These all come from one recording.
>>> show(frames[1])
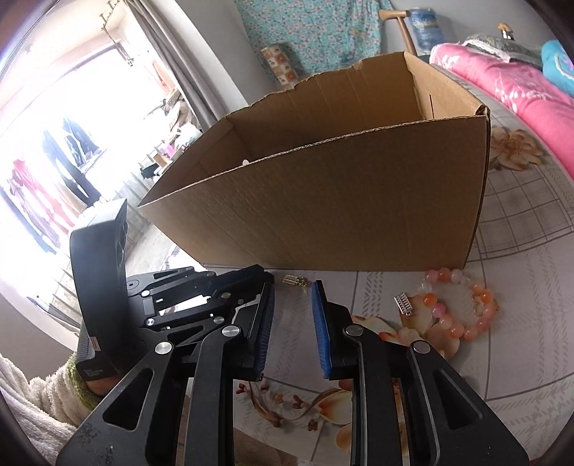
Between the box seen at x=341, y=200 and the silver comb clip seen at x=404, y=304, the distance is 8.2cm.
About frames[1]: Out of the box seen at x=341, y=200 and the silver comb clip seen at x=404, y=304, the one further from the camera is the silver comb clip.
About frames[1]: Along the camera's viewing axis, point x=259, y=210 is 13.1cm out.
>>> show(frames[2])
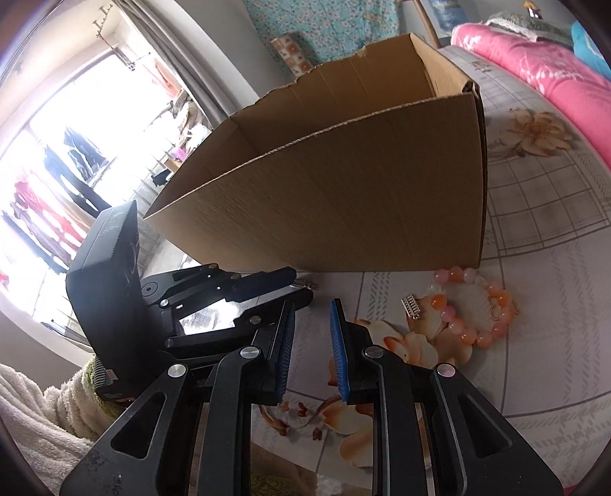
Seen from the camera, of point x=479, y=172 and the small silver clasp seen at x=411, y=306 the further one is the small silver clasp seen at x=411, y=306.
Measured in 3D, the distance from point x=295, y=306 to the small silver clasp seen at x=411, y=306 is 8.1cm.
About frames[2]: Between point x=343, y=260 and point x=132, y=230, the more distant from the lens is point x=343, y=260.
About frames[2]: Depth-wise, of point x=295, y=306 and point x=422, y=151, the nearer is point x=422, y=151.
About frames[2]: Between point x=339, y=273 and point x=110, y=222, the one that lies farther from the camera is point x=339, y=273.
